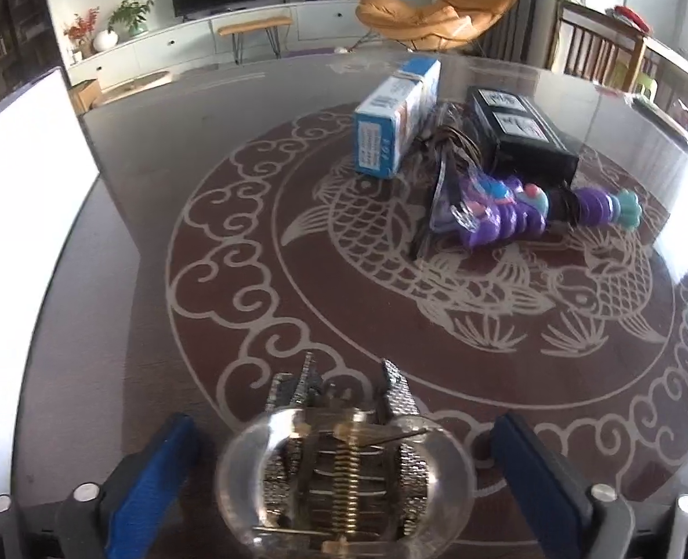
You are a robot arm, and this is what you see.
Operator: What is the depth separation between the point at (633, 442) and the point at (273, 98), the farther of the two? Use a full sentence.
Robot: The point at (273, 98) sits deeper in the scene than the point at (633, 442), by 19.6 cm.
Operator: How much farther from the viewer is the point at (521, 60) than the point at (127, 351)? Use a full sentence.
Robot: Measured from the camera, the point at (521, 60) sits behind the point at (127, 351) by 177.1 cm.
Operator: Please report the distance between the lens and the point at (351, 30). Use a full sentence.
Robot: From where the picture was taken, the point at (351, 30) is about 210.0 cm away.
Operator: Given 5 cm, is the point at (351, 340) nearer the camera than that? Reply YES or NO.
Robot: NO
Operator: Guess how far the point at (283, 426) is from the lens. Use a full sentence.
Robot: The distance from the camera to the point at (283, 426) is 7.6 cm.
